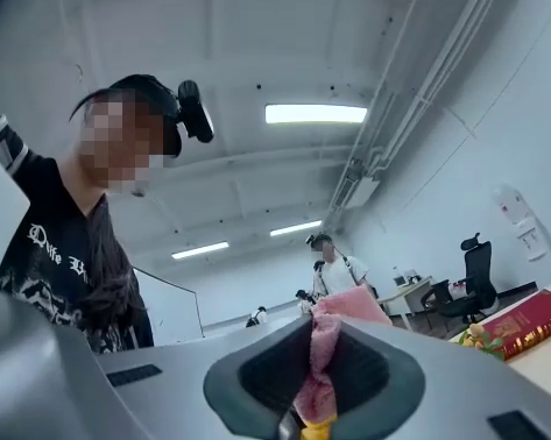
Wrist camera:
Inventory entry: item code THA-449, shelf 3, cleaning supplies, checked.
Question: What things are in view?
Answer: There are people wearing head-mounted gear, a pink cloth, a black office chair, a desk, a red object on a table, and ceiling lights.

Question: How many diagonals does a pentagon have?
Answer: A pentagon has five diagonals.

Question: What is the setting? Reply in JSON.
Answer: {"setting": "indoor workspace", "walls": "white", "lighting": "ceiling lights"}

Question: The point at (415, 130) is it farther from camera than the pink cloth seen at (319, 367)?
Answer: yes

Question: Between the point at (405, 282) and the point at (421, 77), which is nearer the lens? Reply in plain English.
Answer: The point at (421, 77), it seems.

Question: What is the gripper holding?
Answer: A pink cloth

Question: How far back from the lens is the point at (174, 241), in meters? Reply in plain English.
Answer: That's 4.47 m.

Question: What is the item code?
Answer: THA-449

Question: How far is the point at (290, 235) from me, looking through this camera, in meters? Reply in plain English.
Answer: It's 5.32 m away.

